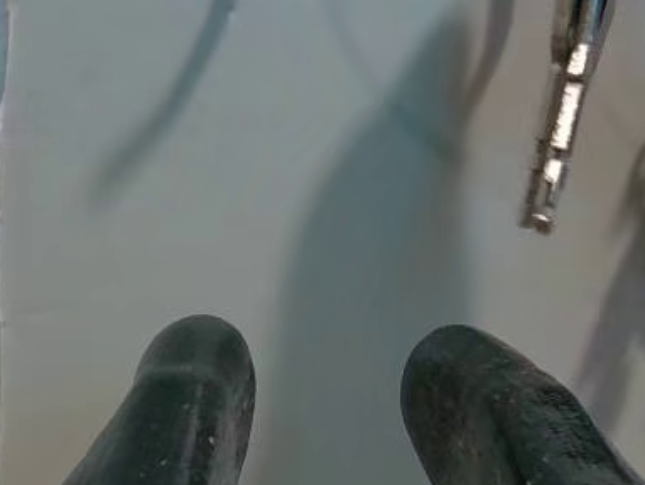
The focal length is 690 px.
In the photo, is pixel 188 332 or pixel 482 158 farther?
pixel 482 158

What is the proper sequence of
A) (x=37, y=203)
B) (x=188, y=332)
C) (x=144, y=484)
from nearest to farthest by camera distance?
1. (x=144, y=484)
2. (x=188, y=332)
3. (x=37, y=203)

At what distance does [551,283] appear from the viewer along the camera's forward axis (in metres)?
0.17

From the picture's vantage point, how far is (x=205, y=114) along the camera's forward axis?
0.461 feet

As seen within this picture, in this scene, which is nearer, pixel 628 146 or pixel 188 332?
pixel 188 332

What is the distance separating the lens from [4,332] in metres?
0.14

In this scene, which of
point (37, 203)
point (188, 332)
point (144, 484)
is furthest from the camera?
point (37, 203)

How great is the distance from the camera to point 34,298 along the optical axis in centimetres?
13.9

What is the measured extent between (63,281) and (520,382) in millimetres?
98

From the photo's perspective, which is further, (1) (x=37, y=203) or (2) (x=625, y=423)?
(2) (x=625, y=423)

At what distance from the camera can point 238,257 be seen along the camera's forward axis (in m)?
0.15

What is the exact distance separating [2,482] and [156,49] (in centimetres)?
10.0

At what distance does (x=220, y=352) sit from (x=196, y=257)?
0.194ft

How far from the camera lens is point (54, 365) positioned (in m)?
0.14

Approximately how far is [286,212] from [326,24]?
3.9cm

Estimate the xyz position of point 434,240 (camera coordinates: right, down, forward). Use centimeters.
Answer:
(2.6, 0.0, 16.0)

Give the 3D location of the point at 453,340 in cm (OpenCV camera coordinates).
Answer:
(1.9, 1.4, 10.1)

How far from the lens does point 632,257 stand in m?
0.18

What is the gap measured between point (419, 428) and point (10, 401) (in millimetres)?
92

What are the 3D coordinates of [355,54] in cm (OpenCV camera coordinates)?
(0.7, -3.9, 14.7)

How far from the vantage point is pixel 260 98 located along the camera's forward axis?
143 millimetres

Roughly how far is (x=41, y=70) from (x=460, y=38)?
0.09 meters

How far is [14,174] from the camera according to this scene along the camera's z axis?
134 mm
